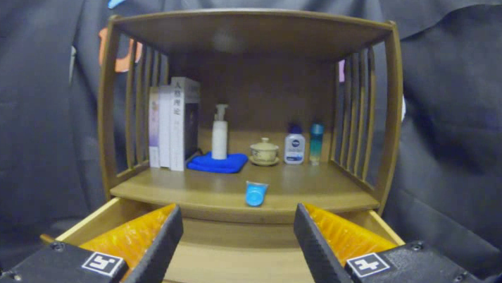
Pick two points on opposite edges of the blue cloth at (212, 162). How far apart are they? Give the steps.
Actual span ≈ 15.0 cm
Endpoints: (189, 162), (244, 163)
Apparent span = √((244 - 189)² + (163 - 162)²) = 55 px
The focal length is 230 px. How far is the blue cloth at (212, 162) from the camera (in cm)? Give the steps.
Distance = focal length · actual span / apparent span = 230 · 15.0 / 55 = 62.7 cm
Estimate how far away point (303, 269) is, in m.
0.299
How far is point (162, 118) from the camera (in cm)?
54.5
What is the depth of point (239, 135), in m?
0.699
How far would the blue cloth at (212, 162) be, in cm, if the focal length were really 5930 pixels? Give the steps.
Distance = focal length · actual span / apparent span = 5930 · 15.0 / 55 = 1617.3 cm
